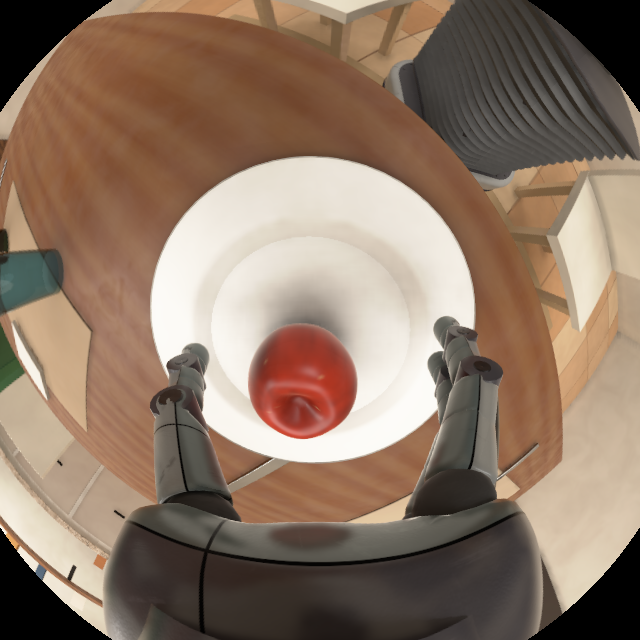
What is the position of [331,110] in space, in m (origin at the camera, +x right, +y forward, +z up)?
(0.008, 0.116, 0.150)

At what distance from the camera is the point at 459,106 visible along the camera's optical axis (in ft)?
0.957

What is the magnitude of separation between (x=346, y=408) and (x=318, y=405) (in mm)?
16

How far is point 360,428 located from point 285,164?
21.4 cm

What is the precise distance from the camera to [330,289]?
158 mm

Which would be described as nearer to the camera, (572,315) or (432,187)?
(432,187)

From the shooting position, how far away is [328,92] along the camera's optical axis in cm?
11.0

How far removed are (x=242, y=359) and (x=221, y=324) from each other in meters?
0.033

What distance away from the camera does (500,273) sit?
6.11 inches

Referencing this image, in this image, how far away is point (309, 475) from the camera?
24.4 cm

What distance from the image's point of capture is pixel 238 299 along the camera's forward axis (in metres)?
0.161

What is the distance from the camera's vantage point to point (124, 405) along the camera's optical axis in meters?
0.216

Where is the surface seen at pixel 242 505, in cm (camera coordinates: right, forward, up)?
(-13.4, 29.1, -32.1)

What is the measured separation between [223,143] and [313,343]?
158mm

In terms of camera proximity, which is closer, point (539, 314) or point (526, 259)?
point (539, 314)

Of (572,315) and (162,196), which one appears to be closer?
(162,196)

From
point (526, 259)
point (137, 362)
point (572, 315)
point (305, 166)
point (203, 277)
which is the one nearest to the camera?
point (305, 166)

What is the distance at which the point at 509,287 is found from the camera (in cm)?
15.9

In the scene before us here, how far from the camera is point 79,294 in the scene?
0.531 feet

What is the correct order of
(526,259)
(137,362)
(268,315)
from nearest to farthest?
(268,315) < (137,362) < (526,259)

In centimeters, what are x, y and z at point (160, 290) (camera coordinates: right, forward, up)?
(-12.0, 14.3, 2.2)

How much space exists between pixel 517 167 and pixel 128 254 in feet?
2.739

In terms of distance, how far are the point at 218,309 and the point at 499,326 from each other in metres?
0.249
